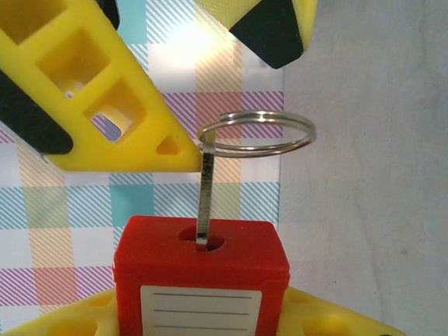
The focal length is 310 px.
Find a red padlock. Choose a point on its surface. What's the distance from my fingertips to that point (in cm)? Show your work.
Where the fingertips would meet: pixel (196, 304), depth ≈ 9.3 cm
Red padlock: pixel (197, 312), depth ≈ 6.8 cm
Ahead = object depth - fingertip depth = 6.8 - 9.3 = -2.5 cm
Right of the fingertips ≈ 0.0 cm
Down from the fingertips ≈ -0.7 cm
Distance = √(ahead² + right² + down²) = √((-2.5)² + 0.0² + (-0.7)²) = 2.6 cm
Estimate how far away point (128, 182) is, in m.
0.603
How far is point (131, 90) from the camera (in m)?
0.062
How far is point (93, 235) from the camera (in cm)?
63.0
